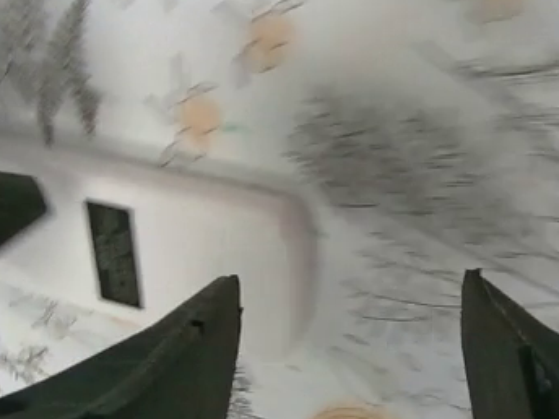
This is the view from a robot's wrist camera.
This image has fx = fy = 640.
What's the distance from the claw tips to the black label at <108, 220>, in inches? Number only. 3.4
